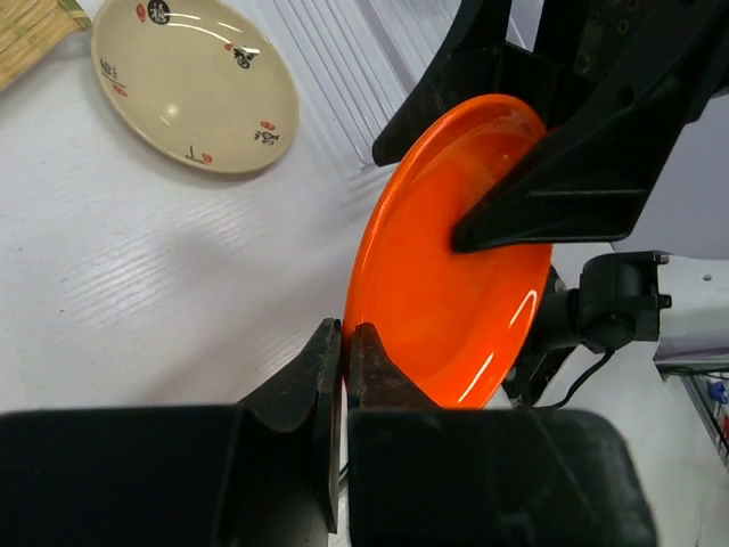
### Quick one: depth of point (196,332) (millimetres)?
Roughly 294 millimeters.

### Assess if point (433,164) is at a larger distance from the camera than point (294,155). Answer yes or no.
No.

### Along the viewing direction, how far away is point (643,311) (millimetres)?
Roughly 395 millimeters from the viewpoint.

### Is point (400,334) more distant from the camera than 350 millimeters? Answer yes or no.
No.

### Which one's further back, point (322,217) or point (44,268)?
Point (322,217), it's more distant.

